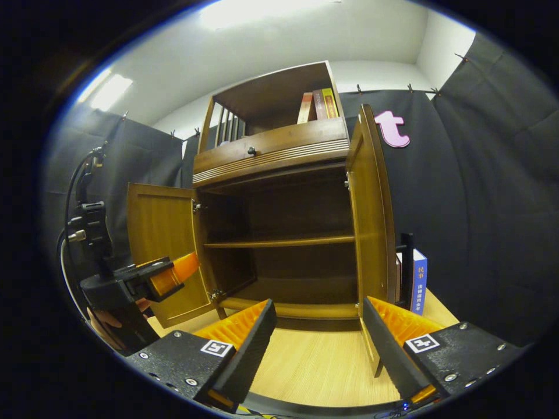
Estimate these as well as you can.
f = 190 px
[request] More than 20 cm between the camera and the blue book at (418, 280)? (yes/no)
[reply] Yes
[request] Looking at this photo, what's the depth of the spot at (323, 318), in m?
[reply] ~0.497 m
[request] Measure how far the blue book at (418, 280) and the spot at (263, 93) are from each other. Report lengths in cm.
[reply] ~112.9 cm
